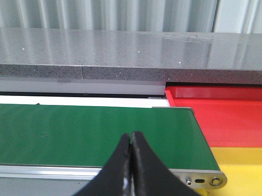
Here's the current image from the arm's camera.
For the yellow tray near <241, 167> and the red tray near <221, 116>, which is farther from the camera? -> the red tray
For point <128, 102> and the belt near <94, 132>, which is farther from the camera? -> point <128, 102>
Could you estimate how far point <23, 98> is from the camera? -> 54.8cm
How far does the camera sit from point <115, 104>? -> 52.6cm
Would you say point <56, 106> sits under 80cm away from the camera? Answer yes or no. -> yes
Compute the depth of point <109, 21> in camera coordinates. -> 104.6cm
